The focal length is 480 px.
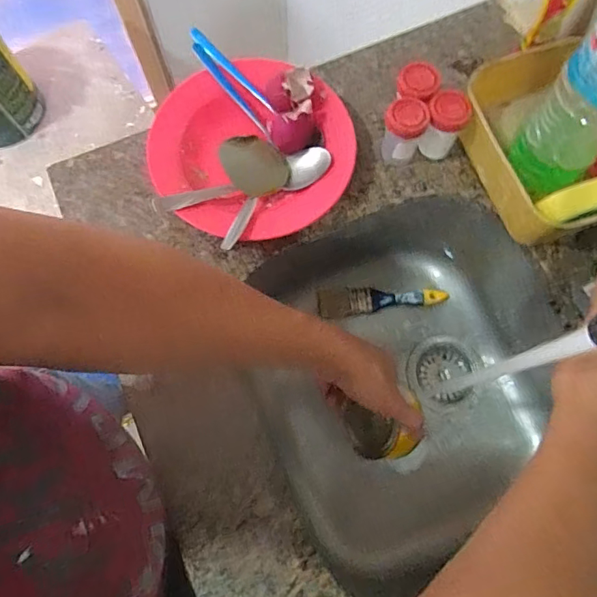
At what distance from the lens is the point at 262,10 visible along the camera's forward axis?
126.8cm

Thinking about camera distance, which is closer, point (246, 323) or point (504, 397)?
point (246, 323)

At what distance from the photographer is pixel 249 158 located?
0.51m

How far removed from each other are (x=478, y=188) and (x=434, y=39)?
20.8cm

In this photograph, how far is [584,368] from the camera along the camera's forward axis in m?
0.34

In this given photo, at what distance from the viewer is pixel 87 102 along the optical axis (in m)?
0.90

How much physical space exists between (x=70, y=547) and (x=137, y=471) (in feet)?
0.41

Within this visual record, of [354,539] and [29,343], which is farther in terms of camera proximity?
[354,539]

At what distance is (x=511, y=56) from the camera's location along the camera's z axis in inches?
19.74

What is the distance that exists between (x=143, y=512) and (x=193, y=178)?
34.7cm

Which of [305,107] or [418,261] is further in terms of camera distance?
[418,261]

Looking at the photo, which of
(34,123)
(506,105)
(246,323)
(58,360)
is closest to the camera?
(58,360)

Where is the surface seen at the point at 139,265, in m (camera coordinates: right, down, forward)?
(-0.100, -0.021, 0.303)

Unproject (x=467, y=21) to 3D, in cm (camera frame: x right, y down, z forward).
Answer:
(21.1, -34.6, 59.9)

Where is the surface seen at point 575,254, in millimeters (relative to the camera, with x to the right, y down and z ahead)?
(294, -47, 509)

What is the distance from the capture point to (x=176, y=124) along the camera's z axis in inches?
20.38

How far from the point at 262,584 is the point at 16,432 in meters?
0.26

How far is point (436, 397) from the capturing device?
26.91 inches

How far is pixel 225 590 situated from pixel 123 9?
1333 mm

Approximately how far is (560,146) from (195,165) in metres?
0.38

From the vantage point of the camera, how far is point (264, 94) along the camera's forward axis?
0.53 metres

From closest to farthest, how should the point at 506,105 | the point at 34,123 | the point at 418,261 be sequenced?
the point at 506,105 < the point at 418,261 < the point at 34,123

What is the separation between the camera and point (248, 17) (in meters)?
1.28
